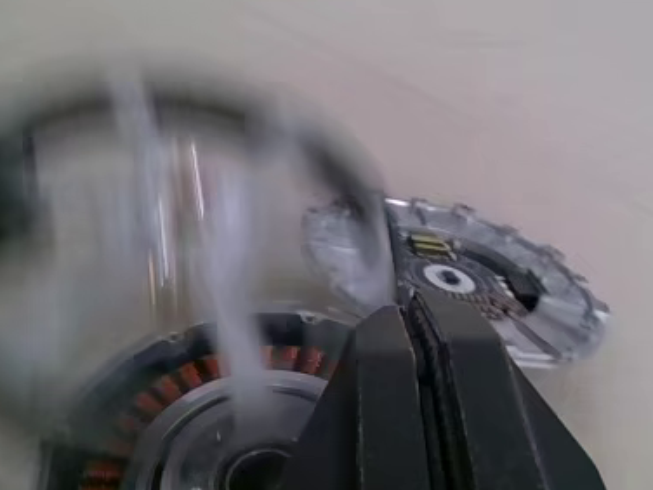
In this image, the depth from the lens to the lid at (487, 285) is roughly 0.20 meters.
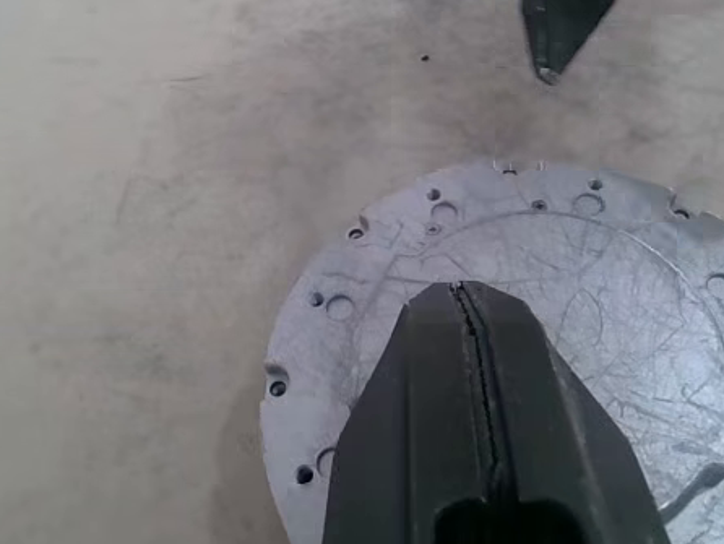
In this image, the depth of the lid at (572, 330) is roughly 0.10 meters.
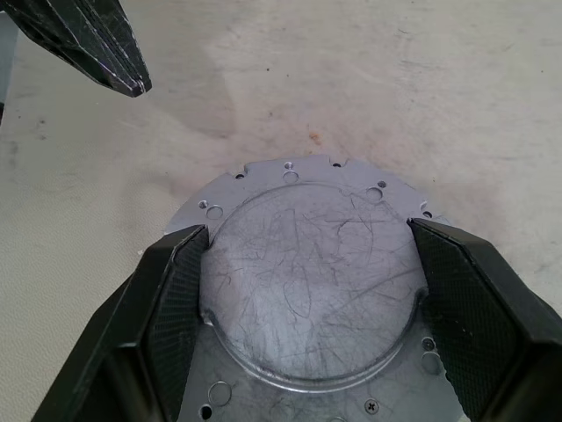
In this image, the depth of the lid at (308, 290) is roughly 0.09 meters.
